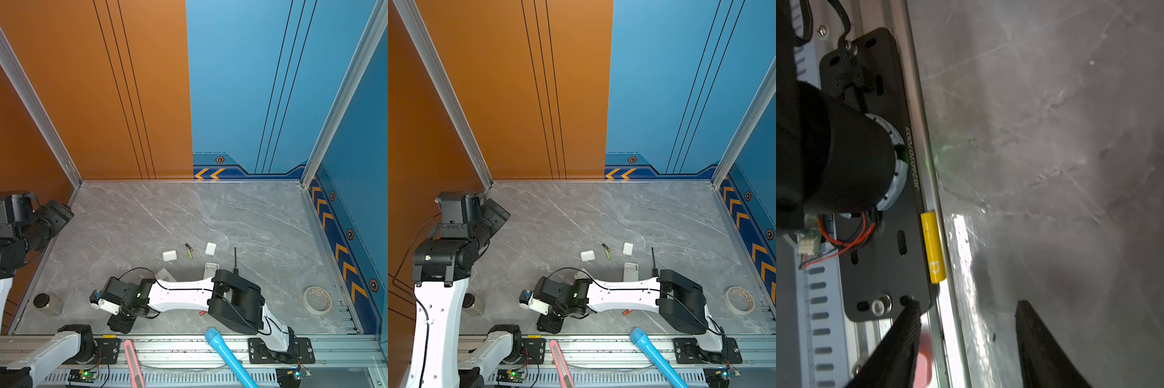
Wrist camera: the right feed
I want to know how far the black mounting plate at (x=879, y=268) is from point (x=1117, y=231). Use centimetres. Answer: 15.0 cm.
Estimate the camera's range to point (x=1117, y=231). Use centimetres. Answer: 12.3 cm.
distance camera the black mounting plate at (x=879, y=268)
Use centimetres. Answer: 15.1 cm.
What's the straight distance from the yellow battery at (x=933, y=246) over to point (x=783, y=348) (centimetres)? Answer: 15.8 cm.
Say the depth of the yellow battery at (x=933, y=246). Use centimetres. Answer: 14.4 cm.
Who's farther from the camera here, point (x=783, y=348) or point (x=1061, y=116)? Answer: Point (x=783, y=348).
